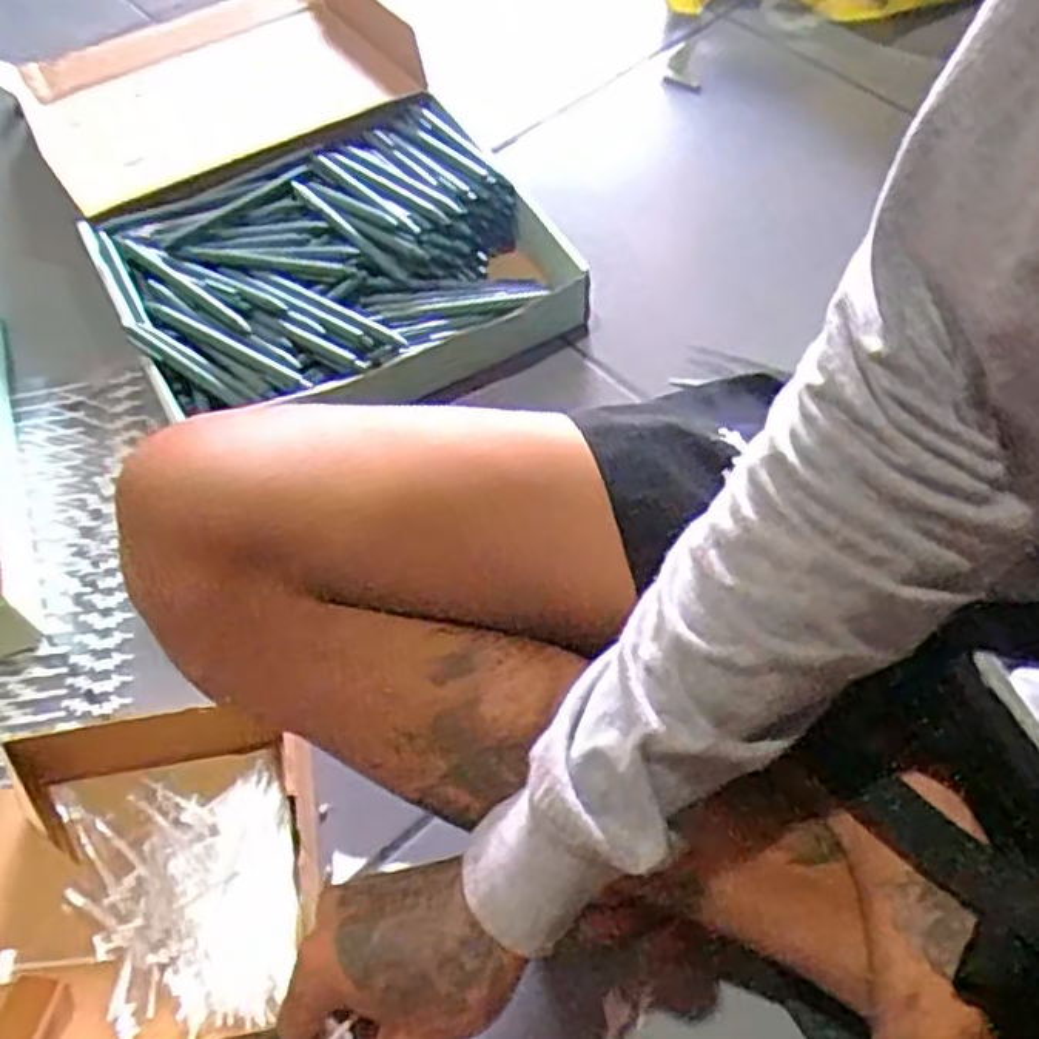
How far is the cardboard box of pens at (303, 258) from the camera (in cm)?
72.7
